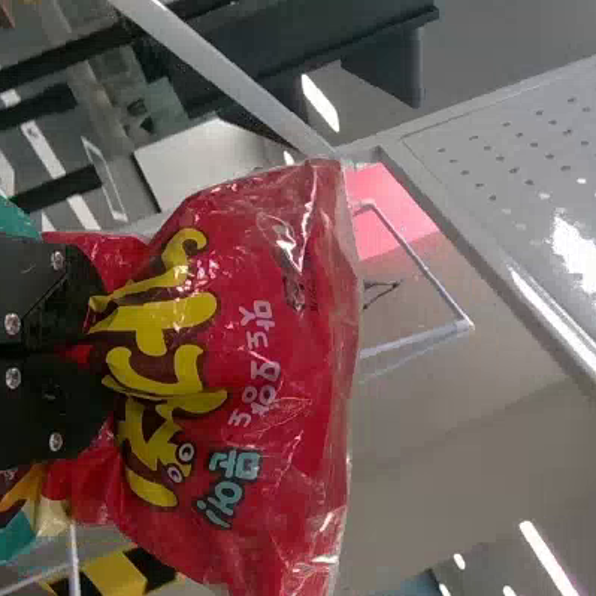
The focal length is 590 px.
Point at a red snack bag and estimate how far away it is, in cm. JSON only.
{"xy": [226, 342], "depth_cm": 16.4}
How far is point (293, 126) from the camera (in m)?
0.387
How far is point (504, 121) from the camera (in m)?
0.405
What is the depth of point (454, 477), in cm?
154.9
